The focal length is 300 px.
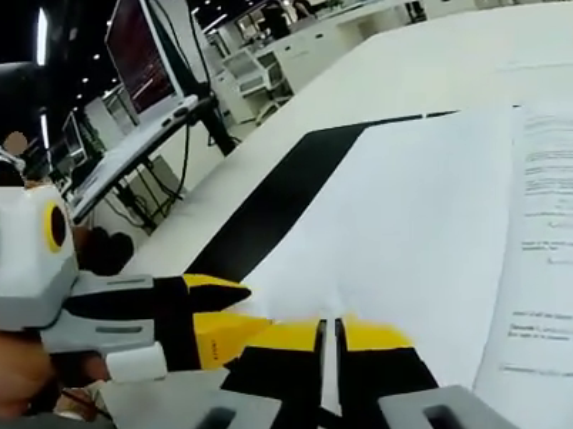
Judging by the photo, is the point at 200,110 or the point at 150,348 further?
the point at 200,110

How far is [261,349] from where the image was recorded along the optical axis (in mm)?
86

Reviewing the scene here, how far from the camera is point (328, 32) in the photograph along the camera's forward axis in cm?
215.7

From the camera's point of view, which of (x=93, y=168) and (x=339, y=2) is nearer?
(x=93, y=168)

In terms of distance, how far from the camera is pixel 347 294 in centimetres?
18.3

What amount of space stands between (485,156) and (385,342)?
0.188 m

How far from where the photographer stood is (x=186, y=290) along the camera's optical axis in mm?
193

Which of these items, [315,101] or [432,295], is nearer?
[432,295]

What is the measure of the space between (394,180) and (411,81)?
25.8 cm

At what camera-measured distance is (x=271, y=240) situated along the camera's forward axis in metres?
0.279

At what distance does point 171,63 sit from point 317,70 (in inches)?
93.04

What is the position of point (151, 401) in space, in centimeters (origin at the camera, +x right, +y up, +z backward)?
(-11.4, -15.3, -19.5)

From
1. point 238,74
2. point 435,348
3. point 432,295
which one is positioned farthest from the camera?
point 238,74

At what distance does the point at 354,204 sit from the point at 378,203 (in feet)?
0.078

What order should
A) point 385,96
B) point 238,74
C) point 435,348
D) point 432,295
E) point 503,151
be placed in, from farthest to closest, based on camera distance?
point 238,74 → point 385,96 → point 503,151 → point 432,295 → point 435,348

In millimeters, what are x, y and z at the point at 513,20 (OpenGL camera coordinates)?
(515, 445, -437)

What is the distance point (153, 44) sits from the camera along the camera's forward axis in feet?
1.203

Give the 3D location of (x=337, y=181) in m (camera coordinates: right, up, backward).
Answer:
(0.050, 0.032, -0.294)

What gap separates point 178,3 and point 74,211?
5032 millimetres

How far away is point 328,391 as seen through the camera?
0.139m

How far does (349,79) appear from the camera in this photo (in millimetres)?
567

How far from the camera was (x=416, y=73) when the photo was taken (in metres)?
0.425

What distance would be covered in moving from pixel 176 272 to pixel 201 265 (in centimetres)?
4.3
